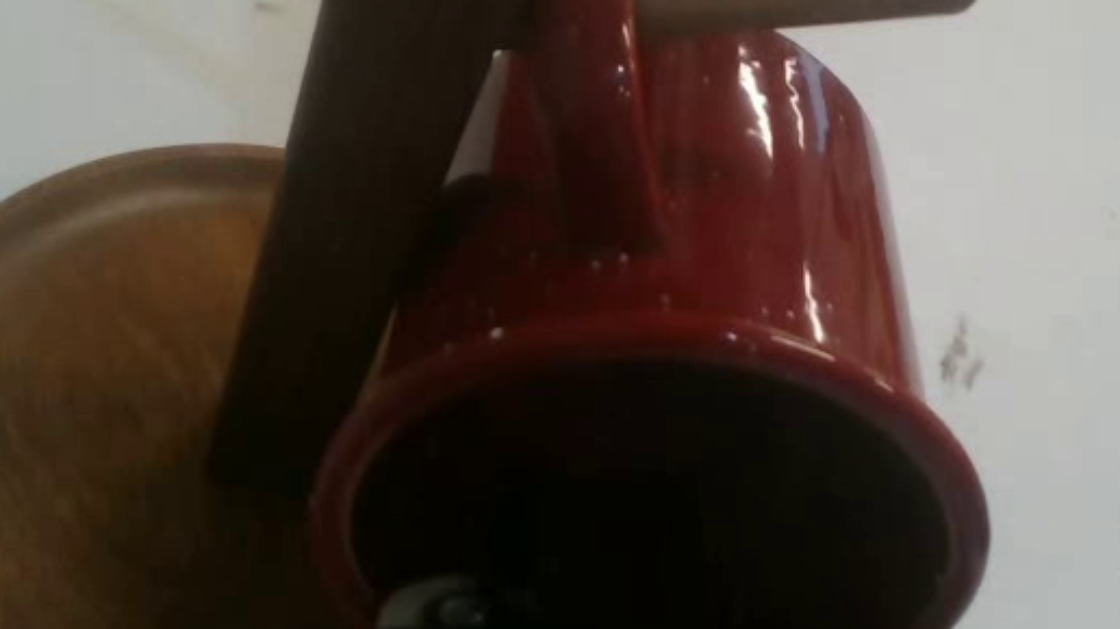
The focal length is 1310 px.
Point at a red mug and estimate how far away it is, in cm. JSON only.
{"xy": [643, 415], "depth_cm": 23.1}
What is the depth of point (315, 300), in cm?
21.5
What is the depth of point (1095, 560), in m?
0.345
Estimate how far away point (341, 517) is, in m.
0.194
